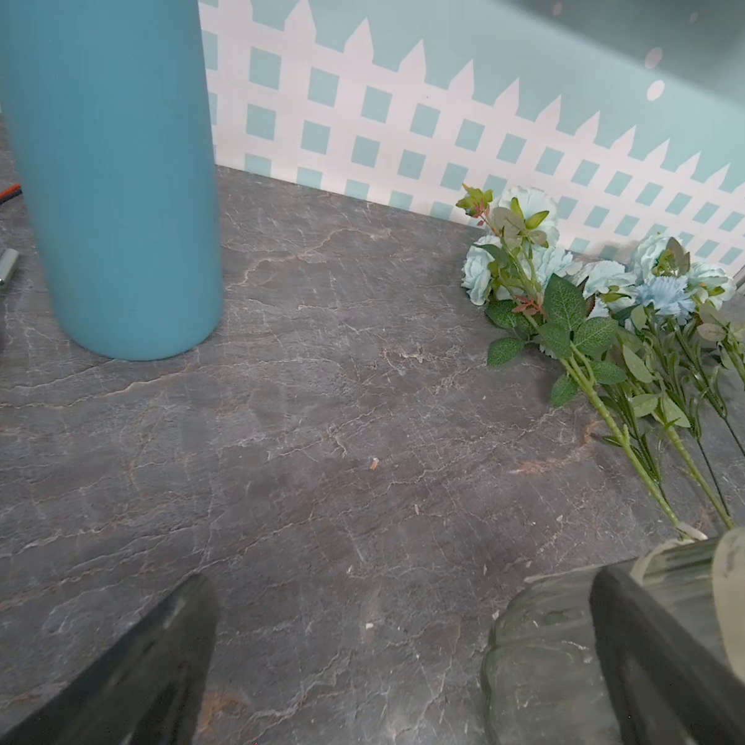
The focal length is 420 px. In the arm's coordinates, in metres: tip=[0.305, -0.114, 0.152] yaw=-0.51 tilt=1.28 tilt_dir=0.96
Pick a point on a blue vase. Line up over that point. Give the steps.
Blue vase: at (96, 66)
Spot straight below the gripper: (307, 705)
Error right in the picture ~ -0.134 m
Error up in the picture ~ 0.159 m
Picture right, in the arm's axes = (cos(yaw), sin(yaw)) = (cos(-0.51), sin(-0.51)) = (0.873, -0.488)
Picture up, in the arm's axes = (-sin(yaw), cos(yaw)) = (0.488, 0.873)
Move = error right * picture right + error up * picture up = -0.134 * (0.873, -0.488) + 0.159 * (0.488, 0.873) = (-0.039, 0.204) m
Goal = tip + move = (0.305, -0.114) + (-0.039, 0.204) = (0.266, 0.090) m
Distance to move = sqrt((-0.039)**2 + 0.204**2) = 0.208 m
Lined up to begin with (within 0.02 m)? 0.208 >= 0.02, so no
